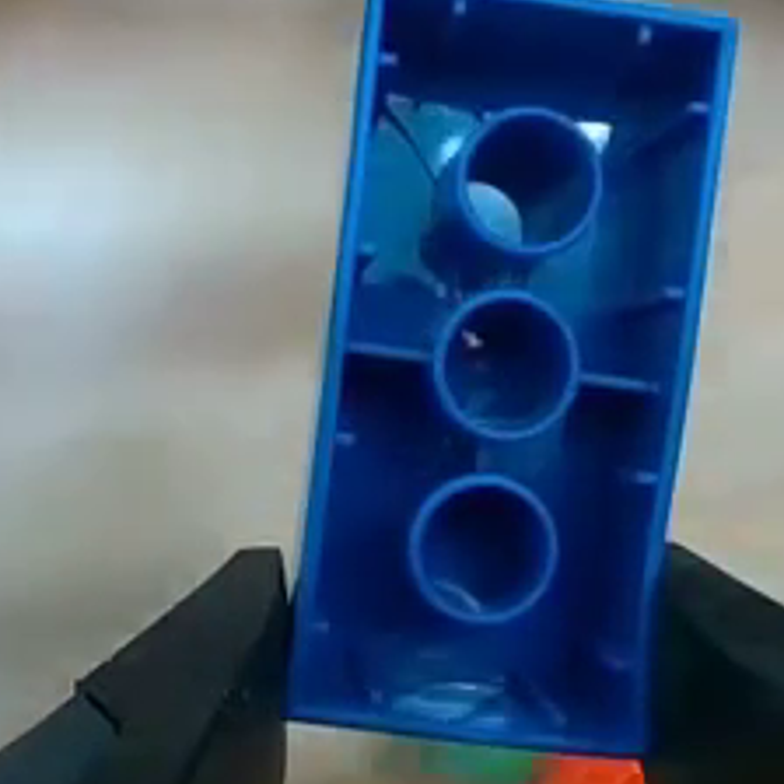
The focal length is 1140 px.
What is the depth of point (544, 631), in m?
0.101
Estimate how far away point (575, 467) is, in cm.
10.0
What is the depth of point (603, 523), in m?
0.100
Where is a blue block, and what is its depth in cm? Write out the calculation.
Location: (610, 113)
Endpoints: (330, 340), (688, 387)
Apparent size = √((688 − 330)² + (387 − 340)²) = 361 px
True size ≈ 3.0 cm
Depth = focal length × true size ÷ apparent size = 1140 × 3.0 ÷ 361 = 9.5 cm
